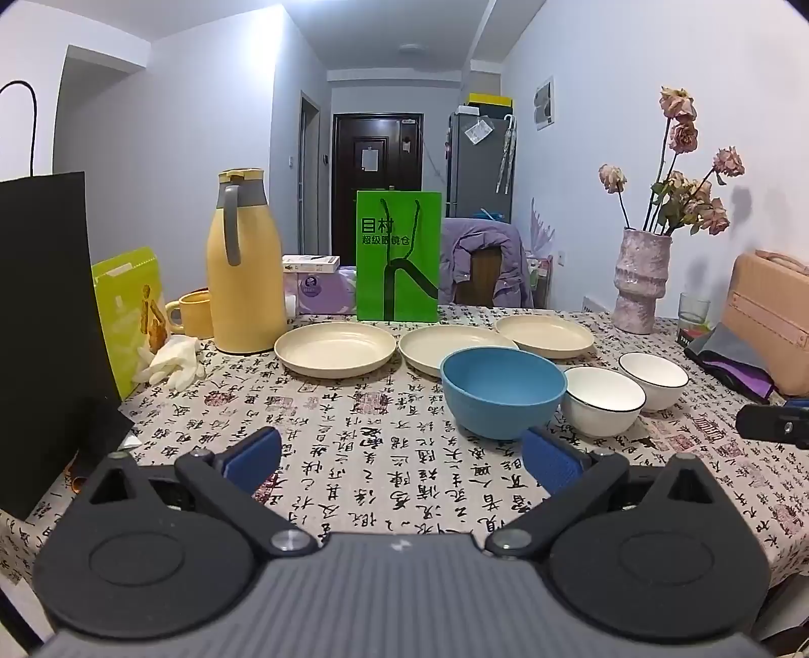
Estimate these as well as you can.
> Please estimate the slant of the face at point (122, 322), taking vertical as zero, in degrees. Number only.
3
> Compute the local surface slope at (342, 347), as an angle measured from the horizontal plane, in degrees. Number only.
2
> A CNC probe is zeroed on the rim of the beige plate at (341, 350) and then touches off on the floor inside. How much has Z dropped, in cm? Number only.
2.5
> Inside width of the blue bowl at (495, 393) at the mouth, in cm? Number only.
14.5
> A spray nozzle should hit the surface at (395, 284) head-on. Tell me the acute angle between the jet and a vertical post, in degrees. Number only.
88
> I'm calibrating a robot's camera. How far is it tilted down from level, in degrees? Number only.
20
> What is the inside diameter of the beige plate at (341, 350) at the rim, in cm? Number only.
18.8
